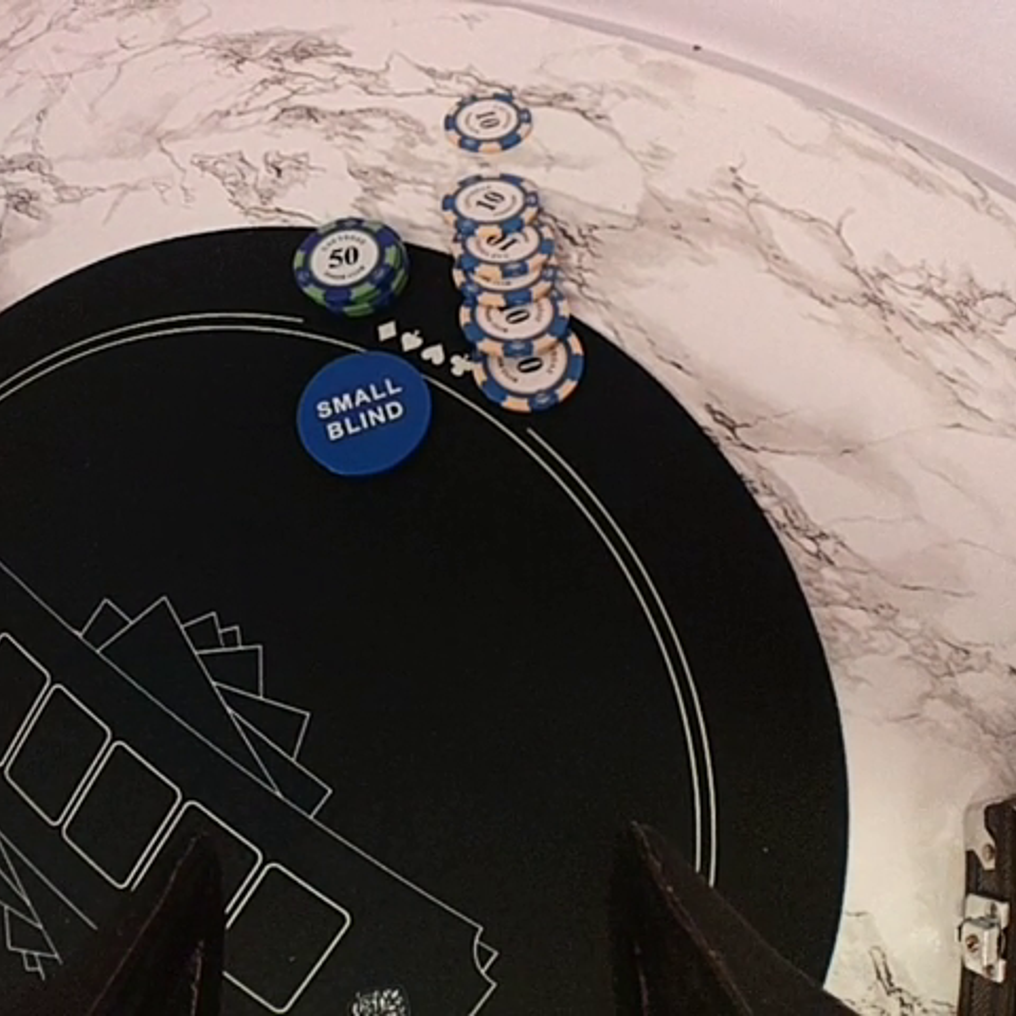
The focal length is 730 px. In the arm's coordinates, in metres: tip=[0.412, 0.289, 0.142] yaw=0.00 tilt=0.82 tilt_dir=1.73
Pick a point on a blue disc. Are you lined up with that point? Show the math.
Blue disc: at (365, 413)
Where the gripper would land if it went straight down: (485, 811)
Error right in the image ≈ -0.037 m
Error up in the image ≈ 0.136 m
Image right, in the arm's axes = (cos(yaw), sin(yaw)) = (cos(0.00), sin(0.00)) = (1.000, 0.000)
Image up, in the arm's axes = (-sin(yaw), cos(yaw)) = (0.000, 1.000)
Move = error right · image right + error up · image up = -0.037 · (1.000, 0.000) + 0.136 · (0.000, 1.000) = (-0.037, 0.136) m
Target = tip + move = (0.412, 0.289) + (-0.037, 0.136) = (0.375, 0.425) m
Length of the move = √((-0.037)² + 0.136²) = 0.141 m
Lined up (within 0.02 m)? 0.141 ≥ 0.02, so no
